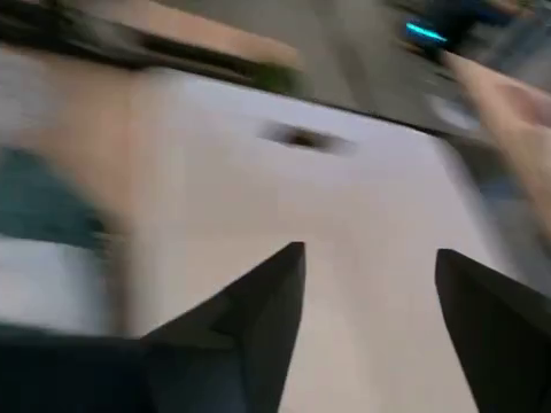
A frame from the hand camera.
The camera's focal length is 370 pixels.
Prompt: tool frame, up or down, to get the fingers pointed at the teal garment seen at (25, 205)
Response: down

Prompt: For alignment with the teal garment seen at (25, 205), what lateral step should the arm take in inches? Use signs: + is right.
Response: -10.6

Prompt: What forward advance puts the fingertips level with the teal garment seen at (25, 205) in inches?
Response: 7.6

